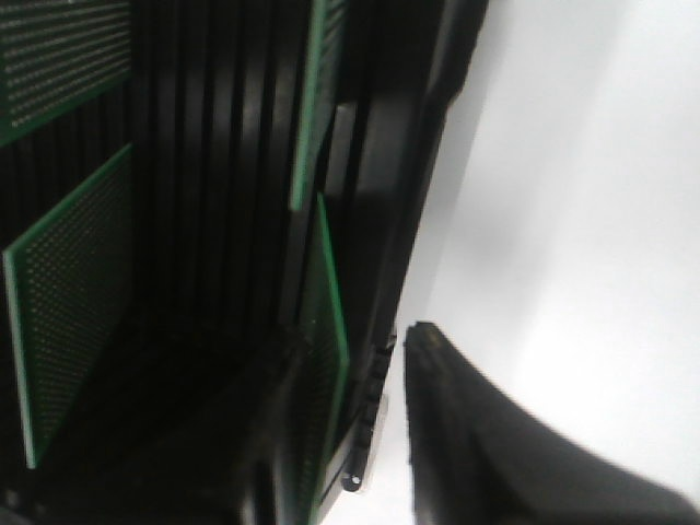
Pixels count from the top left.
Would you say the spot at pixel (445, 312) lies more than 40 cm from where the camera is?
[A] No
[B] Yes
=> [A] No
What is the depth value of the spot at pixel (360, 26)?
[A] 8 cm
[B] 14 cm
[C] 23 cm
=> [B] 14 cm
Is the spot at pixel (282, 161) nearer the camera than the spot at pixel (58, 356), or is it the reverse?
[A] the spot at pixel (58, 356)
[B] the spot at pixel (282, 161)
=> [A] the spot at pixel (58, 356)
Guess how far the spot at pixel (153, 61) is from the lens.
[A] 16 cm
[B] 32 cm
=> [A] 16 cm
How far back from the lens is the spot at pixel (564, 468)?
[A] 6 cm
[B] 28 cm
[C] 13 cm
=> [A] 6 cm
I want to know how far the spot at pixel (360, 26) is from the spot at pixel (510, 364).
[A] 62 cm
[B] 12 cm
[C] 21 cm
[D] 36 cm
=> [B] 12 cm
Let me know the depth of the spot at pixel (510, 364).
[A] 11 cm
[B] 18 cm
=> [B] 18 cm
